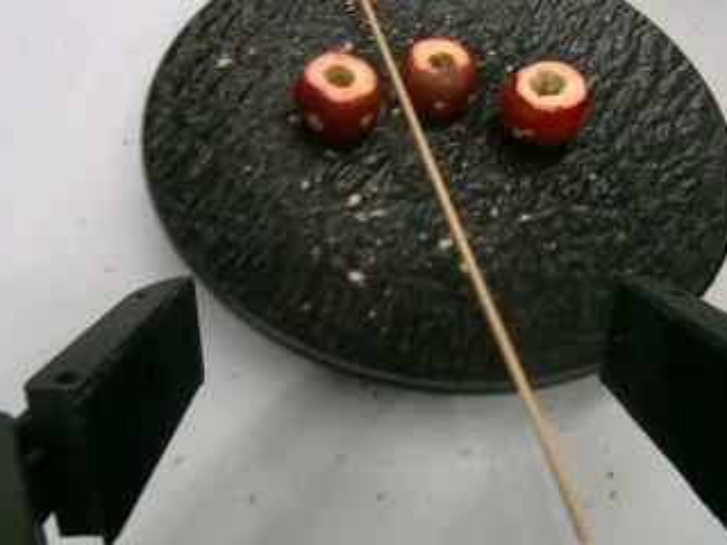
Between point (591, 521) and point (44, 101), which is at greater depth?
point (44, 101)

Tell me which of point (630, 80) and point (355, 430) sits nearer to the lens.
point (355, 430)

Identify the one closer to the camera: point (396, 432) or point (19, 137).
point (396, 432)

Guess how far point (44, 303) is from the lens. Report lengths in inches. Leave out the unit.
6

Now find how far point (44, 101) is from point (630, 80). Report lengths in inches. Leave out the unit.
9

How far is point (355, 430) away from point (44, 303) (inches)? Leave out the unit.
4

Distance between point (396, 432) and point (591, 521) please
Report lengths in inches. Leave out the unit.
2

